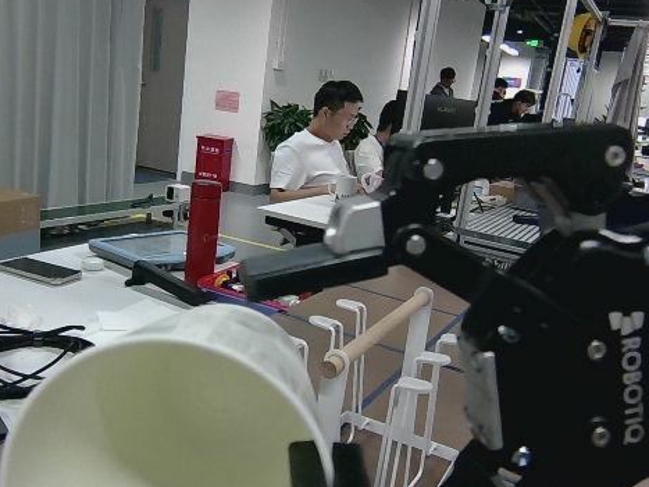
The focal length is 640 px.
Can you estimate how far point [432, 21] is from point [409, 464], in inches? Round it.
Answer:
36 inches.
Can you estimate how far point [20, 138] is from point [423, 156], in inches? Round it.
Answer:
167 inches.
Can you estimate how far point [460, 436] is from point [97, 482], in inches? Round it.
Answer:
24 inches.
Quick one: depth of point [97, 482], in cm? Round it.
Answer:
19 centimetres.
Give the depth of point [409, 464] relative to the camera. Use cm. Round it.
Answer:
67 centimetres.
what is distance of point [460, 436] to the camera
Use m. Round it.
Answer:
0.75 metres.
